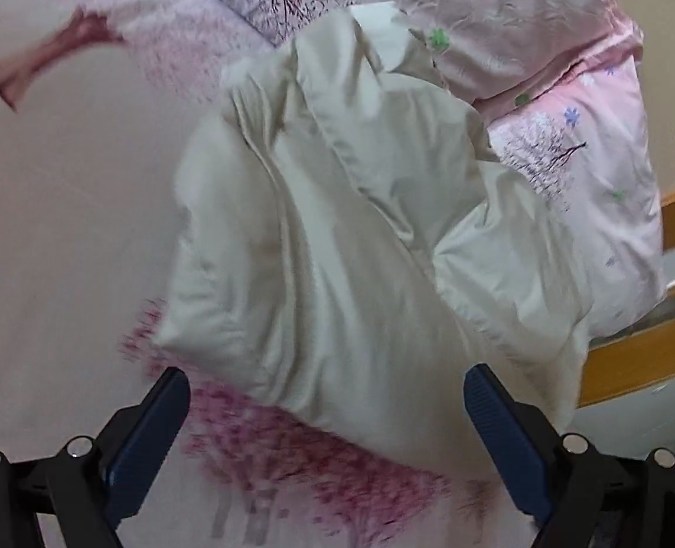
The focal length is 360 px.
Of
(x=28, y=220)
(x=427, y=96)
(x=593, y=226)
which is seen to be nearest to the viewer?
(x=28, y=220)

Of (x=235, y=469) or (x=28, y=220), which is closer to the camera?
(x=28, y=220)

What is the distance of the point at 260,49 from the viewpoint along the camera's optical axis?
0.261 metres

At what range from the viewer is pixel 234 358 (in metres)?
0.105

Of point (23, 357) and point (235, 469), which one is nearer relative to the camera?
point (23, 357)

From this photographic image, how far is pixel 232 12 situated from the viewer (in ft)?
0.793

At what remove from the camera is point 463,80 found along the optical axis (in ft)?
1.028

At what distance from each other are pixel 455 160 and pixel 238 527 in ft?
0.633

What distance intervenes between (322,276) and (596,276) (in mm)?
502

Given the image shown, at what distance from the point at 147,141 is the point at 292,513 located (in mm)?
199

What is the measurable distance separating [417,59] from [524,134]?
26.5cm

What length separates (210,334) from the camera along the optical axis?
0.101 metres

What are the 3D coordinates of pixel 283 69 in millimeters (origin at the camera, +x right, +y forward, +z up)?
(-23, 139, 90)

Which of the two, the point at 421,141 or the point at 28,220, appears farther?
the point at 421,141

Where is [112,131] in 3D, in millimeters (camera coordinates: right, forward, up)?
(-107, 140, 68)

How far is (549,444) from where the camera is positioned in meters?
0.070

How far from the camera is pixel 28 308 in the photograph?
9.2 cm

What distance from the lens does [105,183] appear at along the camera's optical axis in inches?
5.18

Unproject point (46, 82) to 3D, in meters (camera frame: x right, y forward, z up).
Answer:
(-0.137, 0.112, 0.092)

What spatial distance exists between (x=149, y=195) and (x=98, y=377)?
0.282 ft

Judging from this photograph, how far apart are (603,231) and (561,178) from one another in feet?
0.372

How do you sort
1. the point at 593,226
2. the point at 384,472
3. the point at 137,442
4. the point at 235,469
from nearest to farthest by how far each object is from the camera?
1. the point at 137,442
2. the point at 235,469
3. the point at 384,472
4. the point at 593,226

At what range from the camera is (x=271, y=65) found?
13.8 cm
